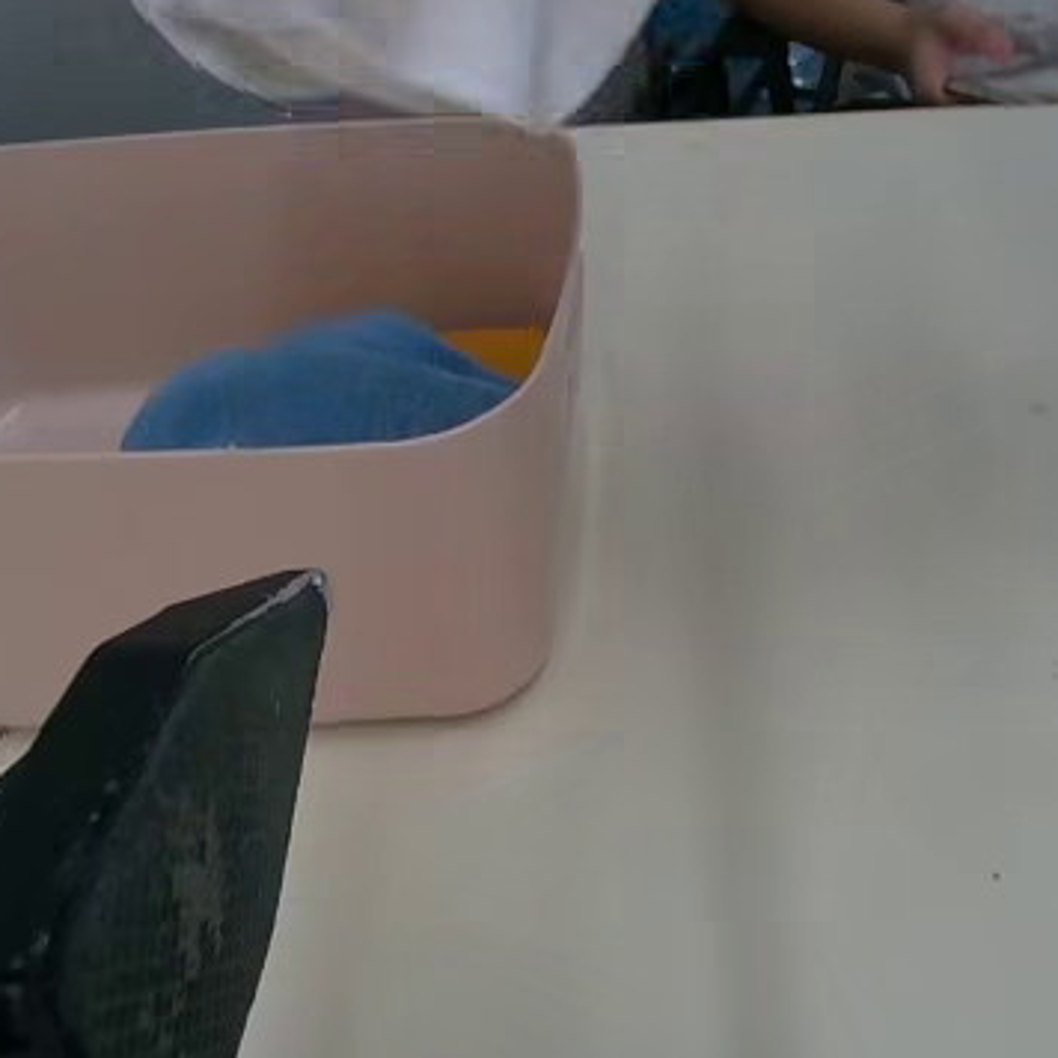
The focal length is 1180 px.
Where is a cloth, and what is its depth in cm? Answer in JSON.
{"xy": [370, 375], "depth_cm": 29.0}
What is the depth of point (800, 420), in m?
0.38
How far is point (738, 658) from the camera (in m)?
0.31
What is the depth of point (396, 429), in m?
0.29
